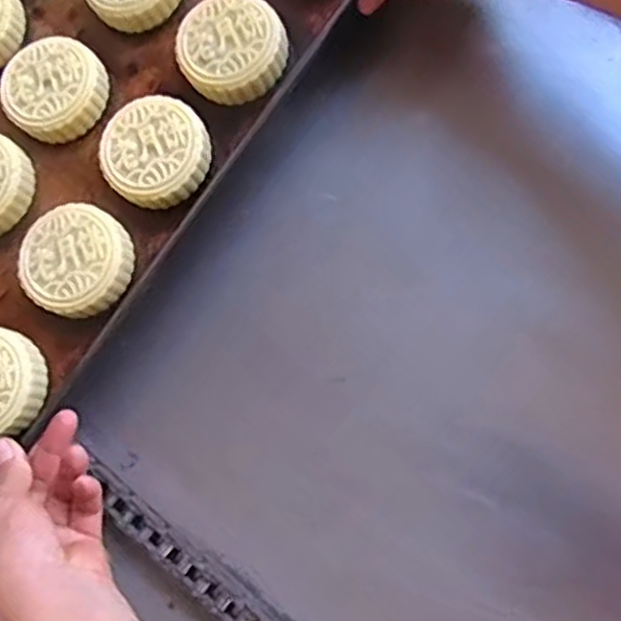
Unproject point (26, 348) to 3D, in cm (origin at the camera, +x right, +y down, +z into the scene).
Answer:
(-18.3, 2.4, 49.2)

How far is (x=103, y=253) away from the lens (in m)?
0.483

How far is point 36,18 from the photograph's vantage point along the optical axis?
56.3 cm

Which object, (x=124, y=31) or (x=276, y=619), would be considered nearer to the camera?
(x=276, y=619)

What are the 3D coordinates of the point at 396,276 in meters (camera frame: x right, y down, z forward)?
(0.054, -0.022, 0.484)

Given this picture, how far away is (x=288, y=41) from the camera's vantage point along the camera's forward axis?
20.24 inches

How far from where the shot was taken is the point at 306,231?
1.670ft

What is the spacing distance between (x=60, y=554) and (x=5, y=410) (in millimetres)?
122

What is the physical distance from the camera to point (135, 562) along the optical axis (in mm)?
469

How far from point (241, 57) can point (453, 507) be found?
0.307 metres

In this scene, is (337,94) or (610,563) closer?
(610,563)

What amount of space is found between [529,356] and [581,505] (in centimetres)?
8.7

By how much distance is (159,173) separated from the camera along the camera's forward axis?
48.5 cm

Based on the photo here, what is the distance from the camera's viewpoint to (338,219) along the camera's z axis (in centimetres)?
50.2

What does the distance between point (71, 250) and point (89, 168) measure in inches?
2.78

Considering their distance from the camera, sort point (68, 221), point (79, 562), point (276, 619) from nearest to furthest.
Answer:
point (79, 562)
point (276, 619)
point (68, 221)

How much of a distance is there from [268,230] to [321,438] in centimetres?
14.4

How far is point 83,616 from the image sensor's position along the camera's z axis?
0.361 meters

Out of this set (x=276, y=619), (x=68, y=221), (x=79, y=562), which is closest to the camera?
(x=79, y=562)

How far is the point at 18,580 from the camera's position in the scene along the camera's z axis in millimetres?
369

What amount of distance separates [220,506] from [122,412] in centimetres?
9.0

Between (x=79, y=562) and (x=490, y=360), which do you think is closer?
(x=79, y=562)

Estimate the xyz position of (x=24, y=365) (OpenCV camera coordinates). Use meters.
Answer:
(-0.181, 0.035, 0.484)
